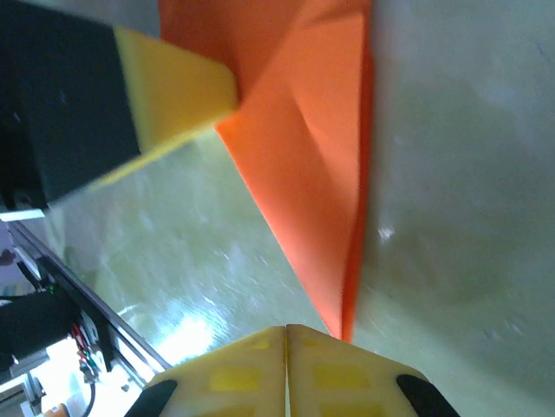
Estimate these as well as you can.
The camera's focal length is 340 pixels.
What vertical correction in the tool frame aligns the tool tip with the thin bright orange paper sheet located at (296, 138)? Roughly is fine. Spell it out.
Five centimetres up.
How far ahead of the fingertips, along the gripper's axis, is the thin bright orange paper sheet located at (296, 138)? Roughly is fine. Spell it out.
Four centimetres.
